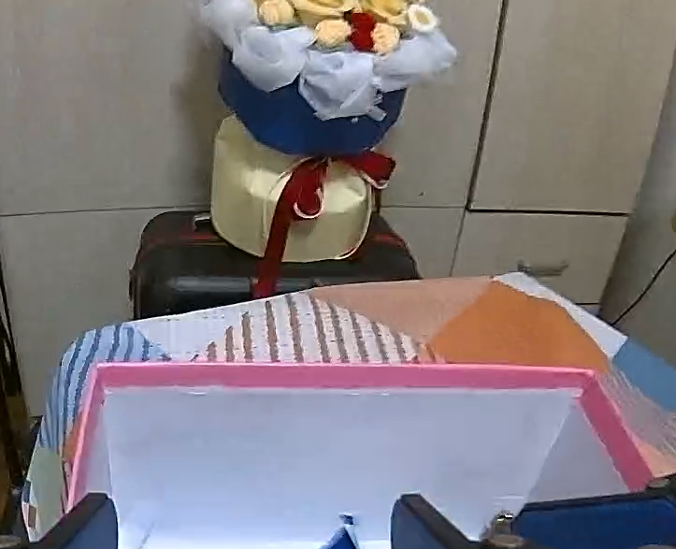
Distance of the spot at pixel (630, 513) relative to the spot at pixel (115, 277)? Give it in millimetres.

900 mm

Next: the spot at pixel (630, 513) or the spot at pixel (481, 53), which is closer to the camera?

the spot at pixel (630, 513)

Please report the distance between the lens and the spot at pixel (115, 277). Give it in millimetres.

983 mm

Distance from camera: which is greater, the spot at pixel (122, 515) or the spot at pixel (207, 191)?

the spot at pixel (207, 191)

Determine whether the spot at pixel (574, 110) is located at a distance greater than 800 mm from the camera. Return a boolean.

true

